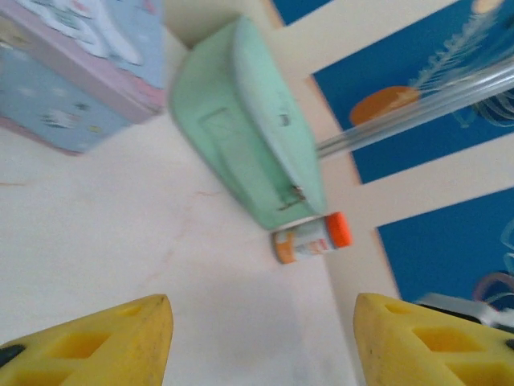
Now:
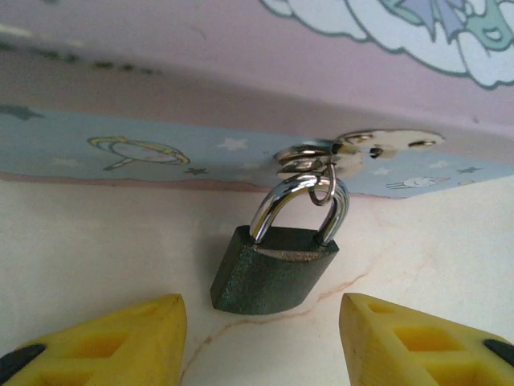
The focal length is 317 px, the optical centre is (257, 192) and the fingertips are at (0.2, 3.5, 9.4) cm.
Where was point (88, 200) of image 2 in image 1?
out of view
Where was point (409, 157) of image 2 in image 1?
[30, 70]
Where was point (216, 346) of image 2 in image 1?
out of view
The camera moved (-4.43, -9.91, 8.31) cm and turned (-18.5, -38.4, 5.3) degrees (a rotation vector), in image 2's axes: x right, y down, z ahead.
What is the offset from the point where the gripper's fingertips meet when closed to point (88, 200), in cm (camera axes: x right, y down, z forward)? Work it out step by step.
Match in image 1: out of view, so can't triangulate
Estimated depth ~ 9.2 cm
Right of the camera = (x - centre x) * depth / focal length = (88 - 257) * 9.2 / 317 = -4.9 cm
Down from the camera = (y - centre y) * depth / focal length = (200 - 192) * 9.2 / 317 = 0.2 cm
From the fingertips = (right, down, depth) - fingertips = (-4.9, 0.2, 9.2) - (0.2, 3.5, 9.4) = (-5.1, -3.3, -0.2) cm
Between the fingers? no
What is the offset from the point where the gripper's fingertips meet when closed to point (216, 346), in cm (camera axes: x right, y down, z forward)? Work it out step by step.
Match in image 1: out of view, so can't triangulate
Estimated depth ~ 10.0 cm
Right of the camera = (x - centre x) * depth / focal length = (216 - 257) * 10.0 / 317 = -1.3 cm
Down from the camera = (y - centre y) * depth / focal length = (346 - 192) * 10.0 / 317 = 4.9 cm
From the fingertips = (right, down, depth) - fingertips = (-1.3, 4.9, 10.0) - (0.2, 3.5, 9.4) = (-1.5, 1.4, 0.6) cm
Between the fingers? maybe
